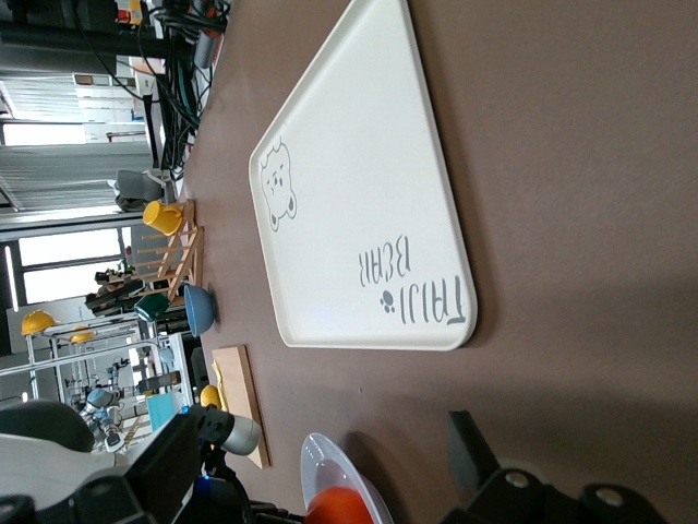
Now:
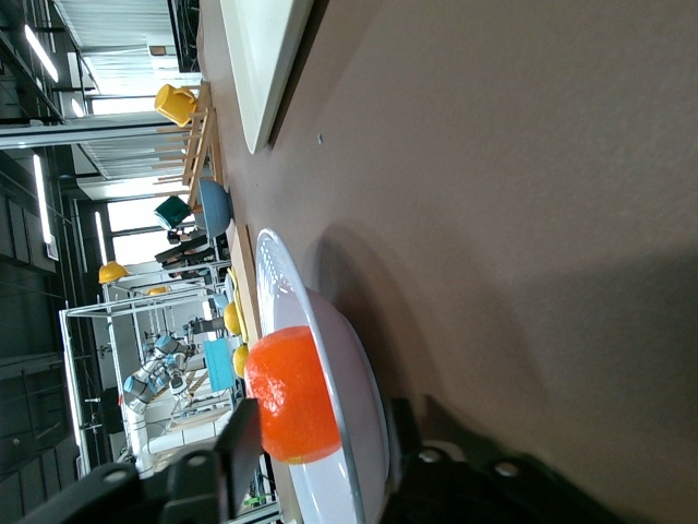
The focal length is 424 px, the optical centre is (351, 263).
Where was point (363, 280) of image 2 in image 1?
[388, 474]
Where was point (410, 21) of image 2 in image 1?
[426, 409]
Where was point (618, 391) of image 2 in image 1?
out of view
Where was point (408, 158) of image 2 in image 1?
[422, 451]
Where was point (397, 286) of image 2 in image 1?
[412, 492]
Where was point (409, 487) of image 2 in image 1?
on the gripper
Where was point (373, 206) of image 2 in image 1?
[399, 450]
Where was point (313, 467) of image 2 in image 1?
out of view
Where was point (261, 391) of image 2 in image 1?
out of view
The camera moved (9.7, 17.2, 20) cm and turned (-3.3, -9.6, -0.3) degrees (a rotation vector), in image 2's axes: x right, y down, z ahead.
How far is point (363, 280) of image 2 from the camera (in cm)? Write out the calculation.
In image 1: (388, 474)
Lens distortion: small
Corrected for the turn = (388, 474) rotated by (3.3, 9.6, 0.3) degrees = (458, 450)
Parallax in y = 450 − 280 = 170 px
Pixels from centre = 450 − 263 = 187 px
Depth = (focal length × move down − pixels from centre × move ahead) / parallax = (424 × 17.2 − 187 × 20) / 170 = (7292.8 − 3740) / 170 = 3552.8 / 170 = 20.9 cm
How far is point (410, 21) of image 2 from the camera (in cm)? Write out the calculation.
In image 1: (426, 409)
Lens distortion: small
Corrected for the turn = (426, 409) rotated by (3.3, 9.6, 0.3) degrees = (499, 389)
Parallax in y = 389 − 21 = 368 px
Pixels from centre = 389 − 263 = 126 px
Depth = (focal length × move down − pixels from centre × move ahead) / parallax = (424 × 17.2 − 126 × 20) / 368 = (7292.8 − 2520) / 368 = 4772.8 / 368 = 13.0 cm
